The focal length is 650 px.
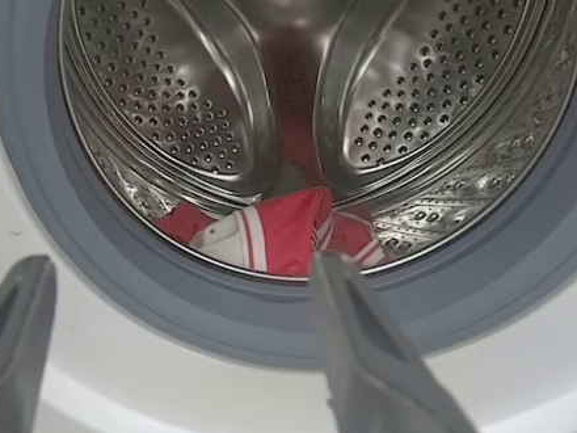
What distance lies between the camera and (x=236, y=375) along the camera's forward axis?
420 millimetres

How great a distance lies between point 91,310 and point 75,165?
3.58 inches

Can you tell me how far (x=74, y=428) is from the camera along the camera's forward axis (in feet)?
1.349

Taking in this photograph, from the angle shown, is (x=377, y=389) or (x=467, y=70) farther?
(x=467, y=70)

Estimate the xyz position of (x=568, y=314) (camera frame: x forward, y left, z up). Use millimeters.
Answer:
(398, -159, -57)

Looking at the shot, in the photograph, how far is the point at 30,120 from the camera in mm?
331

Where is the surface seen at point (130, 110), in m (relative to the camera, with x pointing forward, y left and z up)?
(0.725, 0.181, 0.120)

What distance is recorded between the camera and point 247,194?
0.779 m

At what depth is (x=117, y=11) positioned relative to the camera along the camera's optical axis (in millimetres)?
671

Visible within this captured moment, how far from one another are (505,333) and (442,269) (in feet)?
0.180

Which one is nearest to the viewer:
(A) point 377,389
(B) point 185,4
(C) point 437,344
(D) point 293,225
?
(A) point 377,389

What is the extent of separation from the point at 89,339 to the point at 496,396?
0.259 metres

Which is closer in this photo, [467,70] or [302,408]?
[302,408]

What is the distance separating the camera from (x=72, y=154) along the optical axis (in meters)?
0.374

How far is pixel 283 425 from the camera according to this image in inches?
17.18

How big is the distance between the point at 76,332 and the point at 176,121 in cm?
38.4

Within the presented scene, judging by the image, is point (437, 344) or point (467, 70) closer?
point (437, 344)

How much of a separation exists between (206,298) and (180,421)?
0.093 m

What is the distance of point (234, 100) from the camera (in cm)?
72.8

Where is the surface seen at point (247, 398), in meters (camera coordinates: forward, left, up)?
(0.427, 0.028, -0.121)

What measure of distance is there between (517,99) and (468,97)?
0.164 feet

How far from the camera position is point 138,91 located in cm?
71.5

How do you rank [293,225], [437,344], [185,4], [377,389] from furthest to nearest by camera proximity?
1. [185,4]
2. [293,225]
3. [437,344]
4. [377,389]
